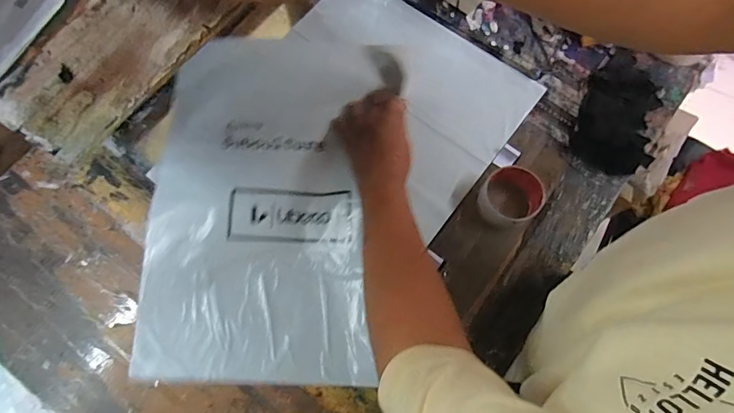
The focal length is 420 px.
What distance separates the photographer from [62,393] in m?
0.545

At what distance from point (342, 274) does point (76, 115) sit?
43.5 centimetres

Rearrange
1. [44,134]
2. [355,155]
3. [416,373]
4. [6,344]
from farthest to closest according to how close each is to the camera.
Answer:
[6,344] > [355,155] > [416,373] > [44,134]

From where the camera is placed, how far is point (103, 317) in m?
0.577

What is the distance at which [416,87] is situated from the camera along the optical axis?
26.87 inches

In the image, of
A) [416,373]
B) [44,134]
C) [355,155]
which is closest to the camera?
[44,134]

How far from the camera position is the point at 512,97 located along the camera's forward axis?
690 mm

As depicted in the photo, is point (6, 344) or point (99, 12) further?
point (6, 344)

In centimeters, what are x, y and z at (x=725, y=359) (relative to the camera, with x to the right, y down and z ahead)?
(16.4, 7.1, 19.6)

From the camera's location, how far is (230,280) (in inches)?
23.04

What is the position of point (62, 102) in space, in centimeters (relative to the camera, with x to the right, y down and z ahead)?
(-13.1, -4.5, 18.1)

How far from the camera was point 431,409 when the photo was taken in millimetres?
278

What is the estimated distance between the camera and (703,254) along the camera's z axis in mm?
266

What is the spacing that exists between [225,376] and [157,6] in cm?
48.7

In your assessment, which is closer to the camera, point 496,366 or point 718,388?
point 718,388

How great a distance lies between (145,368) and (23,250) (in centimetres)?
25.2

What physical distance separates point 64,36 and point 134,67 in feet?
0.091

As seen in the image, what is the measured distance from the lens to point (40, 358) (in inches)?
21.96

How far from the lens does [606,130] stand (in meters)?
0.652

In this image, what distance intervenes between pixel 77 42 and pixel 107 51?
0.011 meters

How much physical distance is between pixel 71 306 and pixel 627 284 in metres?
0.665

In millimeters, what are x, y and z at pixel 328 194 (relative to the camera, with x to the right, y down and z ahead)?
(-55, -17, 603)

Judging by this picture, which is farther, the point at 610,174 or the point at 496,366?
the point at 610,174
